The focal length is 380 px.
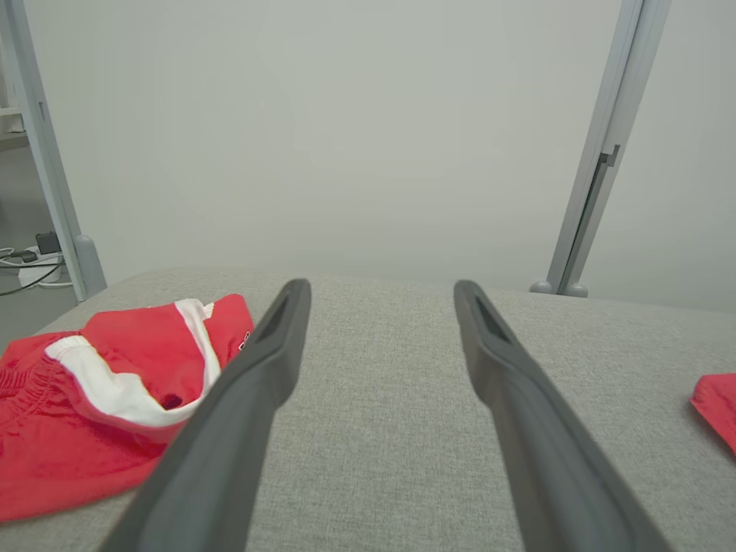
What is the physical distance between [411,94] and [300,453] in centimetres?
55.3

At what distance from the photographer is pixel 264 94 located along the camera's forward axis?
0.633 metres

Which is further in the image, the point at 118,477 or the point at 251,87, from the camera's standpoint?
the point at 251,87

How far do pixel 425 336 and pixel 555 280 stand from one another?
48.9cm

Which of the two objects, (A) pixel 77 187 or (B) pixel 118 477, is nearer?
(B) pixel 118 477

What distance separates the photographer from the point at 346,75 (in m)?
0.599

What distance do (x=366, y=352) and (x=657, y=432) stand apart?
8.44 inches

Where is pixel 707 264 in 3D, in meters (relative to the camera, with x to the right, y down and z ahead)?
(0.632, -0.020, 0.645)

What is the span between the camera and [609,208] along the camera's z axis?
2.072 feet

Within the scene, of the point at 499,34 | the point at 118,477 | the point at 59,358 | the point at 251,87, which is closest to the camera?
the point at 118,477

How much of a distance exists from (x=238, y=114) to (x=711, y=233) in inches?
33.99

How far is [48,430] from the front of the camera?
22.3cm

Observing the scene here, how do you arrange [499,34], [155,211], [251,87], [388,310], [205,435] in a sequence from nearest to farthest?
[205,435] < [388,310] < [499,34] < [251,87] < [155,211]

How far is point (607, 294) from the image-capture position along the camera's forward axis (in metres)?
0.705

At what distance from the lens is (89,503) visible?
20.4 centimetres

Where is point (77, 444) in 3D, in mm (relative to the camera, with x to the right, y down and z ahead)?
(-164, 95, 220)

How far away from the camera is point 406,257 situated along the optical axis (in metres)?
0.730

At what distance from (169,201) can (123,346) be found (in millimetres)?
563

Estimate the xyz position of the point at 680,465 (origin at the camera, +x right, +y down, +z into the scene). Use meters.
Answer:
(0.193, 0.118, 0.217)

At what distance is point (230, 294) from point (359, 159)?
359 mm

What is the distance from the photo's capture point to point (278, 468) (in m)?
0.222

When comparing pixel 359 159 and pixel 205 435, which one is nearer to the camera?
pixel 205 435

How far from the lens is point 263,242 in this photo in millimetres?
766
